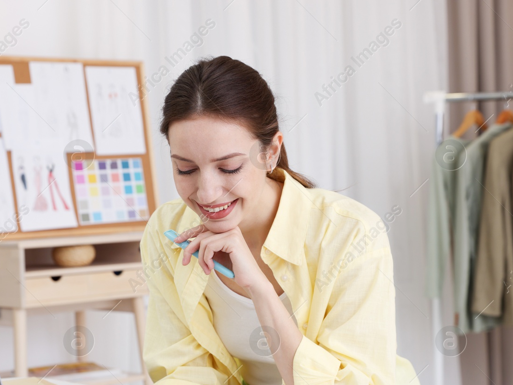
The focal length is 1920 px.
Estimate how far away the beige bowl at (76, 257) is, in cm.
593.9
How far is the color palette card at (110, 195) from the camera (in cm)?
612.8
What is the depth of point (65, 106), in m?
6.08
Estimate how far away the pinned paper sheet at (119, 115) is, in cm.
617.3
